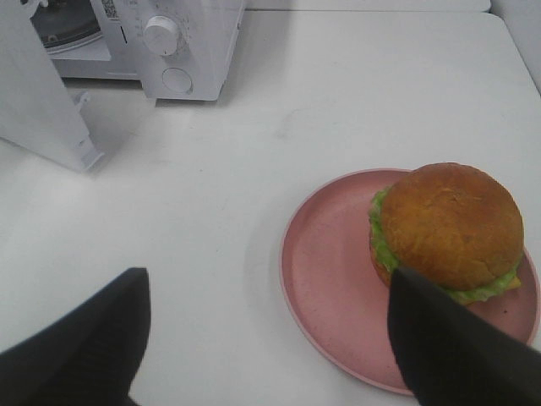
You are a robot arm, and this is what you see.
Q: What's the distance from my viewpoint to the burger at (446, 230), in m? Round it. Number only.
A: 0.31
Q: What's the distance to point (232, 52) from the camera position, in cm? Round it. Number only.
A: 58
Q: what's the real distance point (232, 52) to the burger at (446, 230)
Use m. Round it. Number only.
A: 0.39
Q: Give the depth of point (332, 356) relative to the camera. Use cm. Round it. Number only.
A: 32
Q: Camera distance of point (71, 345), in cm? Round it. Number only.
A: 8
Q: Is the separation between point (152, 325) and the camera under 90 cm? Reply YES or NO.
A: YES
